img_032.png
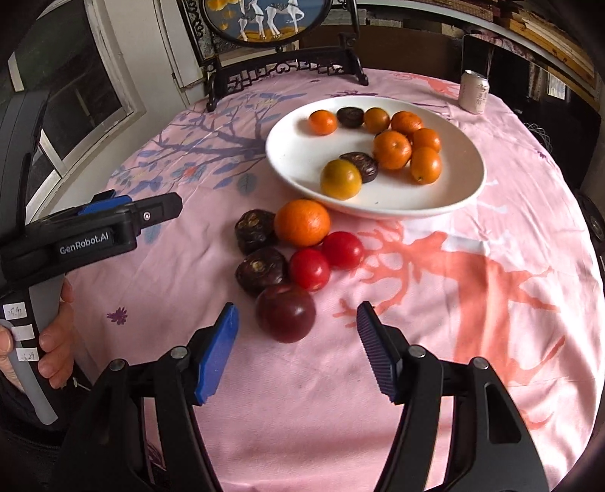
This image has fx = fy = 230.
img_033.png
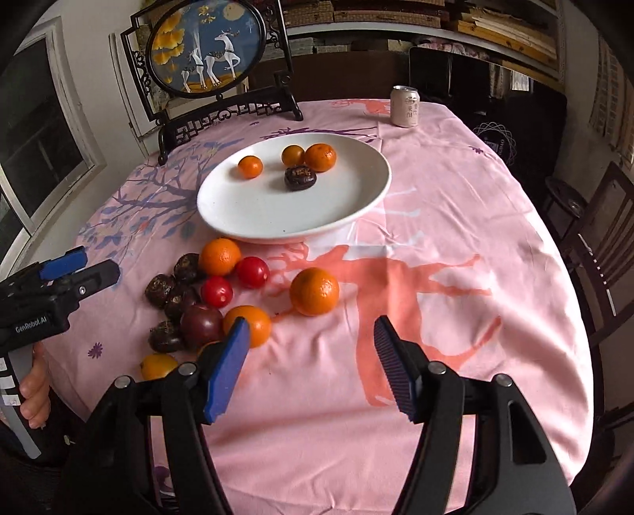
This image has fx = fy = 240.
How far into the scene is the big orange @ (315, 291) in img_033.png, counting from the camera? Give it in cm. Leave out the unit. 18.3
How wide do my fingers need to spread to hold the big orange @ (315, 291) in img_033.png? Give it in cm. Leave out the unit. 4.0
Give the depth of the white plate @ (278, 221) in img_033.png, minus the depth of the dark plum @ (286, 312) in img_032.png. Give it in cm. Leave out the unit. 14.5
